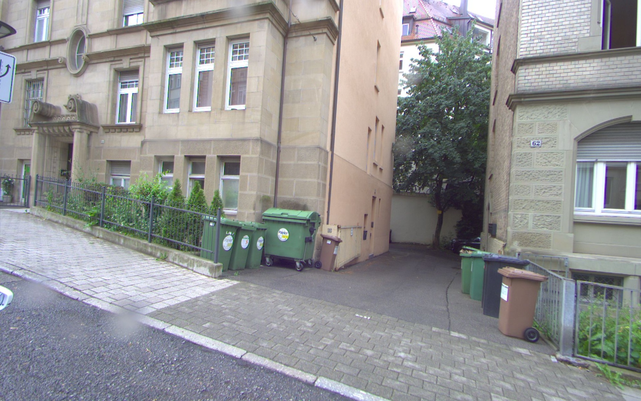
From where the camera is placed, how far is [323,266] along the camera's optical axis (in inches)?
347

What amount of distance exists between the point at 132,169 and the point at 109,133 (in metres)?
1.78

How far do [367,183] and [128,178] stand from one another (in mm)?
9056

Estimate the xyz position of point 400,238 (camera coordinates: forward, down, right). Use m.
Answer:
(27.26, 2.30, 6.49)

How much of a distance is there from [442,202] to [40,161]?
24.4 metres

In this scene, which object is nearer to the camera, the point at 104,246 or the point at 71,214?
the point at 104,246

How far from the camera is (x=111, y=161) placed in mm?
11725

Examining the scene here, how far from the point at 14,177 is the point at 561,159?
18879mm

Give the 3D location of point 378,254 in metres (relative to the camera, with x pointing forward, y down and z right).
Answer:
(17.10, 2.26, 2.94)

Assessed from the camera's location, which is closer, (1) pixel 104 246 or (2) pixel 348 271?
(1) pixel 104 246

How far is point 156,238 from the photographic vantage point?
750 centimetres

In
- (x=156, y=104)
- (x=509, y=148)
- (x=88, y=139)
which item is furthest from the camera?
(x=88, y=139)

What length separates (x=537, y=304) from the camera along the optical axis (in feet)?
15.1

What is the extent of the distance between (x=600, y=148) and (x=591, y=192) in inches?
35.8

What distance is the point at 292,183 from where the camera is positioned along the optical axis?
9201 mm

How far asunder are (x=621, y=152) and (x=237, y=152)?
8.62 metres

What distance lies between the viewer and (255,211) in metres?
8.43

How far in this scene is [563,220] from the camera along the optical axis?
6951 millimetres

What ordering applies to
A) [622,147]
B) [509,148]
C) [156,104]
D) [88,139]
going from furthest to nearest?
[88,139] > [156,104] > [509,148] > [622,147]

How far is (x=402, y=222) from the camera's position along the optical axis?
89.5 feet

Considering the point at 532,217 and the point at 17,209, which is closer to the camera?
the point at 532,217

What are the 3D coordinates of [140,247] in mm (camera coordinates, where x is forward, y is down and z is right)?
(7158, 786, -3942)

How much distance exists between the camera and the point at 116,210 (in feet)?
27.4
